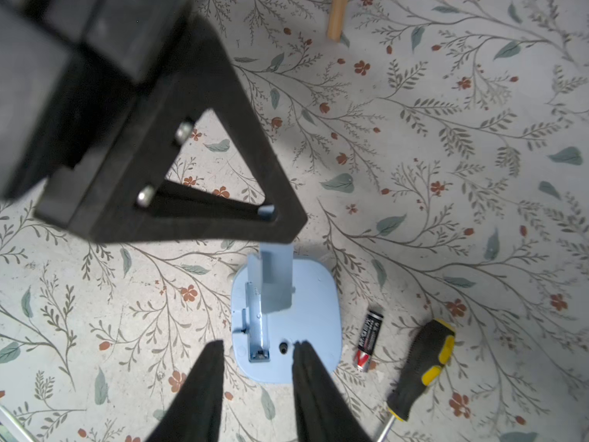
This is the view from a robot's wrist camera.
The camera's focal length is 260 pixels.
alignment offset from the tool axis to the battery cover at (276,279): right by 0.3 in, up by 0.3 in
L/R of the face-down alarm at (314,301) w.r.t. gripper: right
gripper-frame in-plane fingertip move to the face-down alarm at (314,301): right by 1.7 in, down by 2.7 in
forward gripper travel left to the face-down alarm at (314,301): 3.7 in
